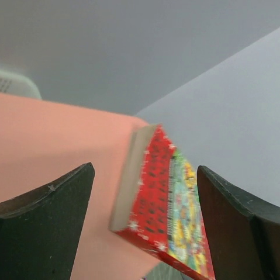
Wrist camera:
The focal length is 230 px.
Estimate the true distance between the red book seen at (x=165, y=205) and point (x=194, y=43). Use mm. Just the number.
520
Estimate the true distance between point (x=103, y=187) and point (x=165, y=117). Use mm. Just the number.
712
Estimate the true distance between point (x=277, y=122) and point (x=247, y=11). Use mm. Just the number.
345
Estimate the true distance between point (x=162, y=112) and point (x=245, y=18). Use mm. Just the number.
434
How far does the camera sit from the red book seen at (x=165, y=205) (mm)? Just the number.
258
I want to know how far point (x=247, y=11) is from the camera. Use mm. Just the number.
566
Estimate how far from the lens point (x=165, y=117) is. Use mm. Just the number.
911
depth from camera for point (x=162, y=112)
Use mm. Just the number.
917
